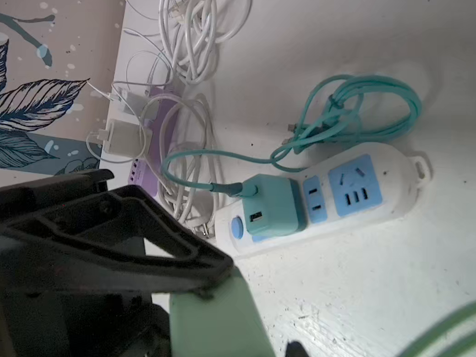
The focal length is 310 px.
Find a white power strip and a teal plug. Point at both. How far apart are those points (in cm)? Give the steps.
White power strip: at (361, 187), depth ≈ 21.5 cm
Teal plug: at (272, 206), depth ≈ 22.4 cm
Offset in the image plane ≈ 6.2 cm
Depth offset = 22.4 − 21.5 = 0.9 cm
Total distance = √(offset in the image plane² + depth offset²) = √(6.2² + 0.9²) = 6.3 cm
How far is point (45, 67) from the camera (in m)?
0.683
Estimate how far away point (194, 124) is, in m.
0.437
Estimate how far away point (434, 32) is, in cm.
21.6
